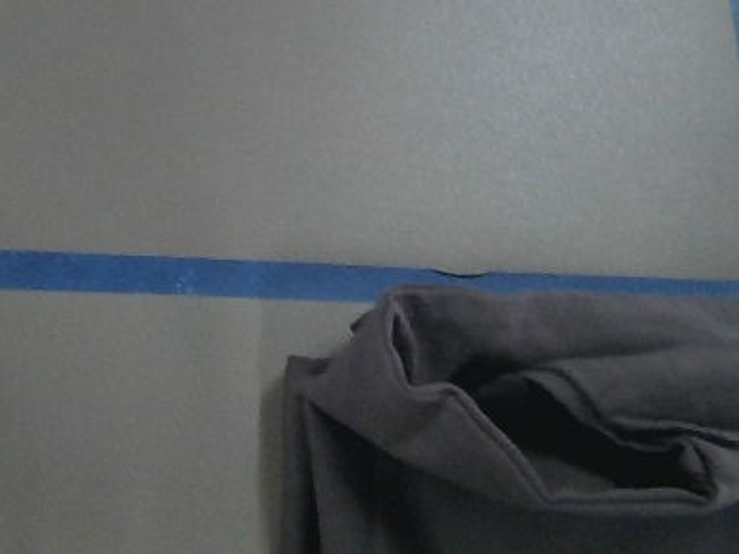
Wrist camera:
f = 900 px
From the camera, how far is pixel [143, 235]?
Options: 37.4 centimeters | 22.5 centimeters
22.5 centimeters
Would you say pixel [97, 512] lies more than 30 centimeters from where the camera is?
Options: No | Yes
No
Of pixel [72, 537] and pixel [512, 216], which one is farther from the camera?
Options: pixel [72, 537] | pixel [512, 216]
pixel [512, 216]
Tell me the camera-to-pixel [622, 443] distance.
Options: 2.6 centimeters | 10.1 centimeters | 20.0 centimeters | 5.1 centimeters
20.0 centimeters
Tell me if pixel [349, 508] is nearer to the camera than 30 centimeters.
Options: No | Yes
Yes
